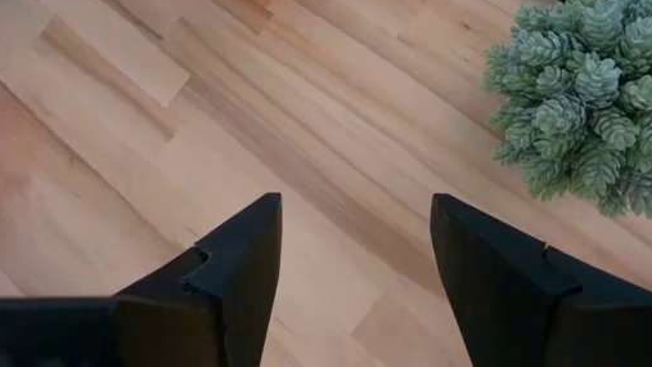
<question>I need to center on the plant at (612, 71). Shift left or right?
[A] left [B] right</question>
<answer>B</answer>
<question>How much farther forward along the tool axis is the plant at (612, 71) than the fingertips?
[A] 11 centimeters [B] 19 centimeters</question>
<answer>A</answer>
